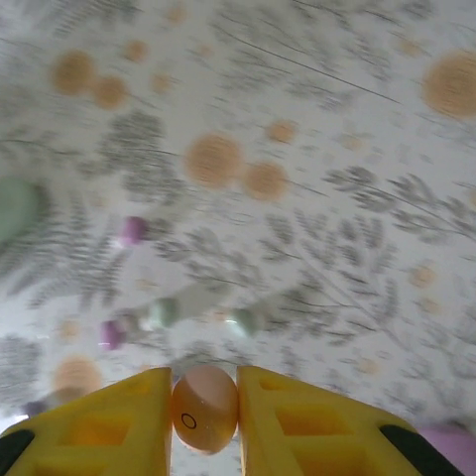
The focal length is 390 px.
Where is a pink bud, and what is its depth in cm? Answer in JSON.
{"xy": [204, 407], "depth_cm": 8.5}
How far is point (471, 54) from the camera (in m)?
0.26
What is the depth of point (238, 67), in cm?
29.1
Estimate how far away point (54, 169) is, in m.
0.32
